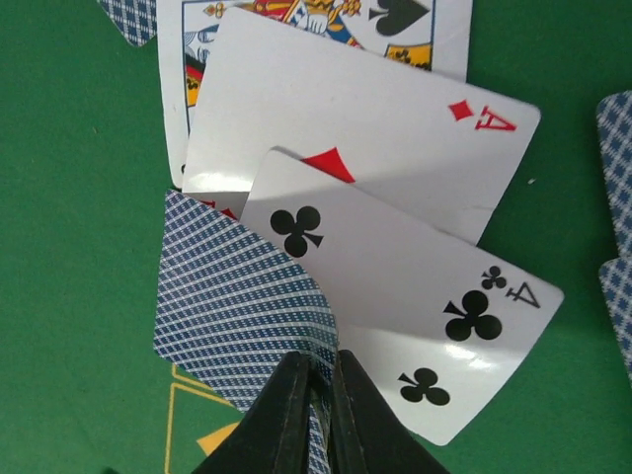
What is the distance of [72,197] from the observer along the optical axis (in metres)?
0.135

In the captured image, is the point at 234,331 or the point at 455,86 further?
the point at 234,331

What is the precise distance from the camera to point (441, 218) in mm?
101

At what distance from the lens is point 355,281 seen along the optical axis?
10.8 centimetres

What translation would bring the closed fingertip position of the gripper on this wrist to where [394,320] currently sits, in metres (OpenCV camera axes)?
(0.021, -0.010, 0.012)

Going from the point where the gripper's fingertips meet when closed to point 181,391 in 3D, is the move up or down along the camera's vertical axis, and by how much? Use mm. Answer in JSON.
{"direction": "down", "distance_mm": 23}

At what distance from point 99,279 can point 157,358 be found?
1.41 inches

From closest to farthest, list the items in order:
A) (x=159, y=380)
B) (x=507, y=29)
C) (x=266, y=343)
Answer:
(x=507, y=29) → (x=266, y=343) → (x=159, y=380)

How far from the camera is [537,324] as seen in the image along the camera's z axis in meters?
0.100

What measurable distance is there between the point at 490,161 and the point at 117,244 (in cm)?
12.2

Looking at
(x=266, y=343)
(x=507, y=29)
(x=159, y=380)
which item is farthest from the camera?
(x=159, y=380)

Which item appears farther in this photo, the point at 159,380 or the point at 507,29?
the point at 159,380

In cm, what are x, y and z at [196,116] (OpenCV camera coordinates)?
(-3.5, -3.6, 11.2)

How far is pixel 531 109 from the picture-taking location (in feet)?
0.300

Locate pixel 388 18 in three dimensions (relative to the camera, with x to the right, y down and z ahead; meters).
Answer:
(0.018, -0.055, 0.096)

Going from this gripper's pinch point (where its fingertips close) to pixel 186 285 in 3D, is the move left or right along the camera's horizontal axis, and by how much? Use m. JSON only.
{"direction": "left", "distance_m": 0.042}

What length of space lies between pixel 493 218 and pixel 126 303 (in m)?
0.125

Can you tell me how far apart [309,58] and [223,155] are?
0.117 feet

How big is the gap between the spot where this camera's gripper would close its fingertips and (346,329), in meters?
0.020

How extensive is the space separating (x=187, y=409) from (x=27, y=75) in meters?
0.129

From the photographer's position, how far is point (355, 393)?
0.225 ft

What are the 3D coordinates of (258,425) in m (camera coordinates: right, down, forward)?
(-0.009, 0.029, 0.059)

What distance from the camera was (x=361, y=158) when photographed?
10.1cm

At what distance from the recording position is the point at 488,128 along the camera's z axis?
0.309 ft

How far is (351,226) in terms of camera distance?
0.105 m

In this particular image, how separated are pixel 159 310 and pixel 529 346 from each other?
11.4 cm
